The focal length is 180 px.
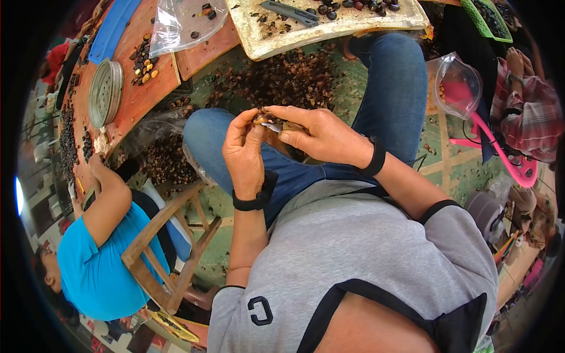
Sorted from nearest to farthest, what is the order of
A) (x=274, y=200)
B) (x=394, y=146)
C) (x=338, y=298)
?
(x=338, y=298)
(x=394, y=146)
(x=274, y=200)

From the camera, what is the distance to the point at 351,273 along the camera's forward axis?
179 millimetres

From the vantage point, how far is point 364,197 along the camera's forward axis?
1.024 ft

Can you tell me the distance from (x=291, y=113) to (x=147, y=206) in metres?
0.647

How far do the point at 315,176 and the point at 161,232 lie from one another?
555 millimetres

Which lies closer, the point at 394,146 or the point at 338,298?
the point at 338,298

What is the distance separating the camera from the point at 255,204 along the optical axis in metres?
0.305

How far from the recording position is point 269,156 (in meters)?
0.422

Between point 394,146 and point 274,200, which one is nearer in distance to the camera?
point 394,146

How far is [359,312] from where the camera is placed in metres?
0.146

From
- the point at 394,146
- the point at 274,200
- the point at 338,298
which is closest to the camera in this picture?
the point at 338,298

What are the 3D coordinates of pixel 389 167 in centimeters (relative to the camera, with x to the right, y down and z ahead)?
(13.9, -1.7, 24.1)

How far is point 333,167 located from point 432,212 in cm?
24.6

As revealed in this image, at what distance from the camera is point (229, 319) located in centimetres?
17.2

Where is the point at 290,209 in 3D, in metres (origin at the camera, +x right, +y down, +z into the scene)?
(-0.009, 0.062, 0.364)

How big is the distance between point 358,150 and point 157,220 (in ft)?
1.953

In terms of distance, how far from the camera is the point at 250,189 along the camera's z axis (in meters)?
0.286

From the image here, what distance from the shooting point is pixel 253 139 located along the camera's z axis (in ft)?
0.859

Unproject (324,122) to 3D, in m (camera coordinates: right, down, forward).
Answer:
(0.039, -0.072, 0.222)

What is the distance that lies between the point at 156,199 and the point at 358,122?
2.351 ft

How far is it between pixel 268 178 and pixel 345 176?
6.32 inches

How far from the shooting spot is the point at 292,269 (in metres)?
0.201
